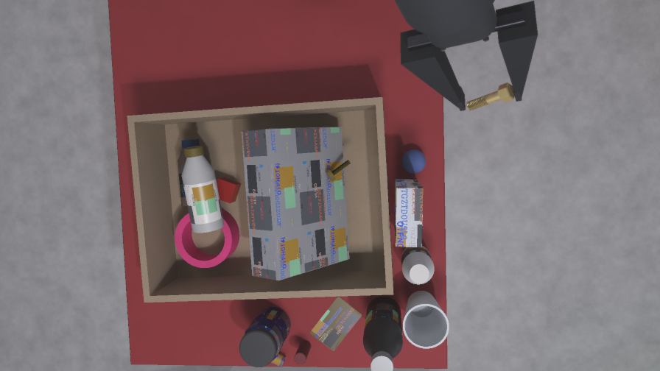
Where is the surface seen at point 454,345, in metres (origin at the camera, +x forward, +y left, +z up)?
(1.737, -0.398, -0.513)

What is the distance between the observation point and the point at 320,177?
86.2 centimetres

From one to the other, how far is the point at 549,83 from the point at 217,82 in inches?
43.66

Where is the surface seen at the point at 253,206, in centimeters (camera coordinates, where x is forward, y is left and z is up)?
(82.0, 11.6, -3.2)

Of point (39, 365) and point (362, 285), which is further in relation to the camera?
point (39, 365)

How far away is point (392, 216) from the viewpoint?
0.939 m

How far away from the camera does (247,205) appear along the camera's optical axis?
0.828 meters

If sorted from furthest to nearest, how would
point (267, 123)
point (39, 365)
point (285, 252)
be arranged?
point (39, 365) > point (267, 123) > point (285, 252)

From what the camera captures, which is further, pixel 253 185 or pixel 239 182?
pixel 239 182

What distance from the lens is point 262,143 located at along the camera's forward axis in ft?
2.594

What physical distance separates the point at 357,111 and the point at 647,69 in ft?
3.750

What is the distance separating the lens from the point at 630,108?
162.2 centimetres

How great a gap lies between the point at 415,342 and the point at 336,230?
0.214m

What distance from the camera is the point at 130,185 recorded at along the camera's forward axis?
98.7 cm

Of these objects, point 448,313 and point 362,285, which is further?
point 448,313

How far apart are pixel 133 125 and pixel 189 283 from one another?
28.6cm

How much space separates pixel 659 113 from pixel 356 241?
1.189 m

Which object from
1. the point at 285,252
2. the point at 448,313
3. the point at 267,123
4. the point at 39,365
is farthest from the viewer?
the point at 39,365

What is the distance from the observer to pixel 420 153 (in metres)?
0.897

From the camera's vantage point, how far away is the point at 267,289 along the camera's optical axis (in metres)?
0.864

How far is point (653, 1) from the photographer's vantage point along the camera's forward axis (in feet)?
5.220

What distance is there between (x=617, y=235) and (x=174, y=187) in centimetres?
135.1

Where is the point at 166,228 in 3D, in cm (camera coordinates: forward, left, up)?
(95.2, 28.6, -7.6)
